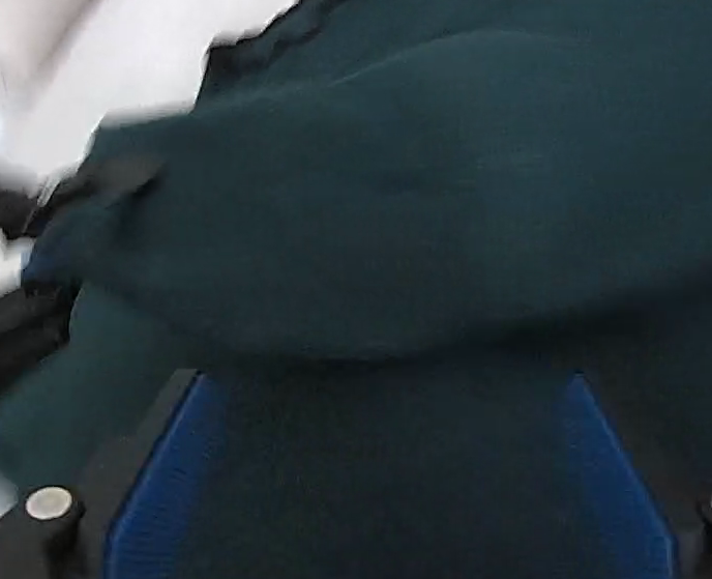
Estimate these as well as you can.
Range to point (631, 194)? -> 15.1 centimeters
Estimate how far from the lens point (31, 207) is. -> 19.0 centimeters
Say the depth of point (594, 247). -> 15.5 centimeters
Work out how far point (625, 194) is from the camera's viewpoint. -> 15.2 centimeters
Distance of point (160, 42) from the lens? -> 57.9 centimeters
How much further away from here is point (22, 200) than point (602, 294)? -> 3.8 centimeters
